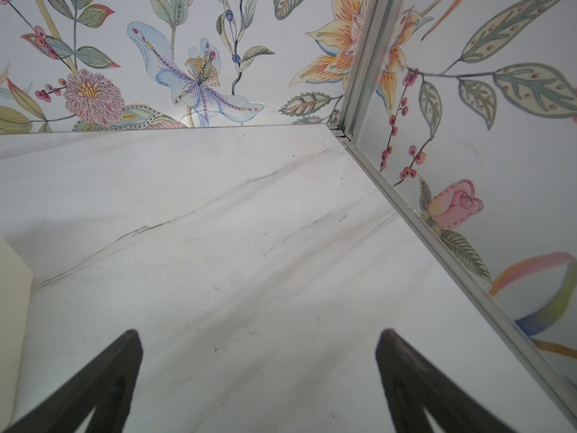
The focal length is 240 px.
What is the depth value of the spot at (445,33)?
319 millimetres
How far do you reckon the spot at (364,211) is from the spot at (371,366)?
159 millimetres
closer one? the spot at (76,390) / the spot at (18,382)
the spot at (76,390)
the spot at (18,103) further than 150 millimetres from cam
yes
Is the spot at (364,211) or the spot at (371,366) the nearer one?
the spot at (371,366)
In three-dimensional space, how far apart are the spot at (168,240) and the spot at (76,390)?
182 millimetres
